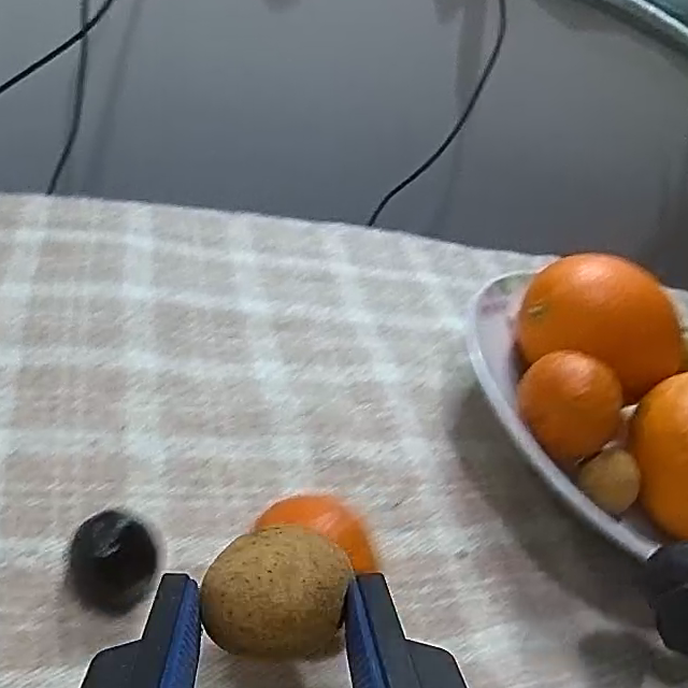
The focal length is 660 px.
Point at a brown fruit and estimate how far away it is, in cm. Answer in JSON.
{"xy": [276, 584], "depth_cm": 11.4}
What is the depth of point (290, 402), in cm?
23.3
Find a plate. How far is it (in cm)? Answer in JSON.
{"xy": [491, 312], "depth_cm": 26.0}
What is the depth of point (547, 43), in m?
0.42
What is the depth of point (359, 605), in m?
0.11
